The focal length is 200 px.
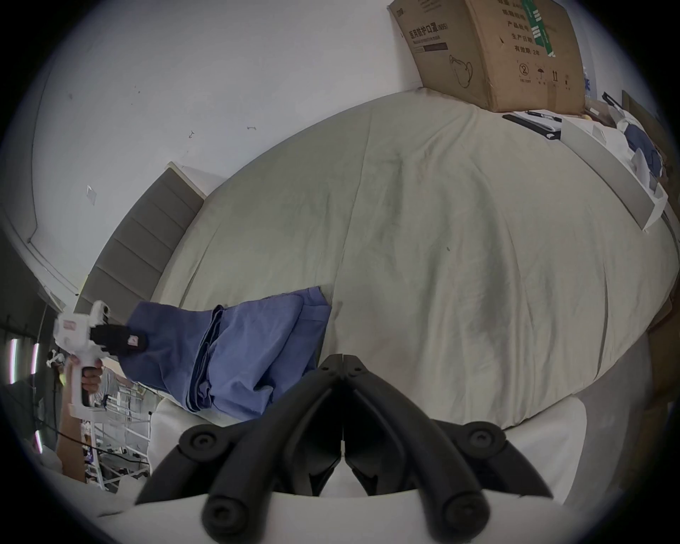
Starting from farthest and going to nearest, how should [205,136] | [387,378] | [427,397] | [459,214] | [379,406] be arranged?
[205,136]
[459,214]
[387,378]
[427,397]
[379,406]

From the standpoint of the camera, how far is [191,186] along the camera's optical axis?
103.9 cm

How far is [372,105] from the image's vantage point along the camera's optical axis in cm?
68.2

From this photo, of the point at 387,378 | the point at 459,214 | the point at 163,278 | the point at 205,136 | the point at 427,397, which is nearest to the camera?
the point at 427,397

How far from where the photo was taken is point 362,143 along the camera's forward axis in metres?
0.453

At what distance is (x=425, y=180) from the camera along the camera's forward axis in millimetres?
280

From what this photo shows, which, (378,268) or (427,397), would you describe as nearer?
(427,397)

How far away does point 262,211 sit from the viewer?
0.471 meters

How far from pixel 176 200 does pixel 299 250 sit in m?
1.170

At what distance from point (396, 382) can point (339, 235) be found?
0.688ft

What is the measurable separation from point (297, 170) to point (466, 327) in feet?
1.816

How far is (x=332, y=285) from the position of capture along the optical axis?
25.2 cm

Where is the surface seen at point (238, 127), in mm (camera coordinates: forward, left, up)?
(838, 562, 806)

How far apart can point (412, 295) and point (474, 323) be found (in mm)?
70

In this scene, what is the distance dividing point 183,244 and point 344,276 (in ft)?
3.009

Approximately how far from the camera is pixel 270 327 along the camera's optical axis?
224 mm

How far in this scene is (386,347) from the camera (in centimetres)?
18.5

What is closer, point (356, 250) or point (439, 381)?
point (439, 381)

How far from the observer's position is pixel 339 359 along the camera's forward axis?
0.320 ft

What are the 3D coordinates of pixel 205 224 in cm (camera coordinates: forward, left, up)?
(70.2, 55.3, 19.7)

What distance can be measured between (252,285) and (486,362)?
343mm

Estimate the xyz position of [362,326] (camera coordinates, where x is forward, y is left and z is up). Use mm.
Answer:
(207, -24, -57)

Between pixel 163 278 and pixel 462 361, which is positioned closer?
pixel 462 361
